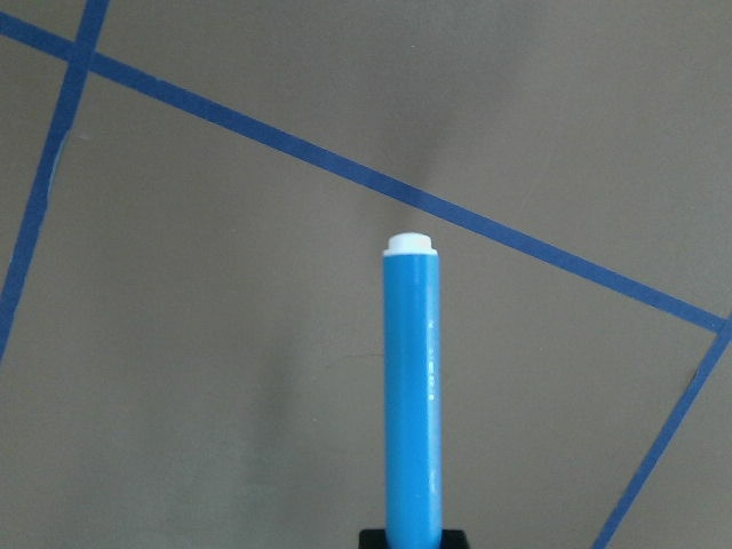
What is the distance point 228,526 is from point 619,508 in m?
0.264

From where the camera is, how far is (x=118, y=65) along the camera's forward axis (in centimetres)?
26.5

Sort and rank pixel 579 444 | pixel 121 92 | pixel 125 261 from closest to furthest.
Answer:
pixel 121 92, pixel 125 261, pixel 579 444

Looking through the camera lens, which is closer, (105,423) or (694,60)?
(694,60)

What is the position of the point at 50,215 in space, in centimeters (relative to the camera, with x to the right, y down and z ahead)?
(-16.8, -3.0, 28.1)

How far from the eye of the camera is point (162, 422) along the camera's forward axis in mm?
317

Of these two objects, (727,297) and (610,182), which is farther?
(727,297)

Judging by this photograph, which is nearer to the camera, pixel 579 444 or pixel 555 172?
pixel 555 172

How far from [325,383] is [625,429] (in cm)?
20.0

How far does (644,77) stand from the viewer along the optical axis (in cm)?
28.8

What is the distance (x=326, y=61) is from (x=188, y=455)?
0.802ft

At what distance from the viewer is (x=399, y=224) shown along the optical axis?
298 mm

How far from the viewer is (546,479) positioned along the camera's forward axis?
1.153ft

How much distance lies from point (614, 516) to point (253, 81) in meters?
0.364

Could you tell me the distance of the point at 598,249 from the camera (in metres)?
0.312

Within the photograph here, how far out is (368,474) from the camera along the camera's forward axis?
339 millimetres

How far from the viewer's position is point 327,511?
0.343 metres

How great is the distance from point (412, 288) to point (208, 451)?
0.772ft

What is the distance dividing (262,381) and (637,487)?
0.264 m

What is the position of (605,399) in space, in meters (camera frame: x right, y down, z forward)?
(0.154, 0.082, 0.339)

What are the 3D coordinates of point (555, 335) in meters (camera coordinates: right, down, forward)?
(0.116, 0.039, 0.324)

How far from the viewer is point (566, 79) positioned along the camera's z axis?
0.285 metres

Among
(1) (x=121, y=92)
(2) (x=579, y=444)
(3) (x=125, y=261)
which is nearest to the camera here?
(1) (x=121, y=92)
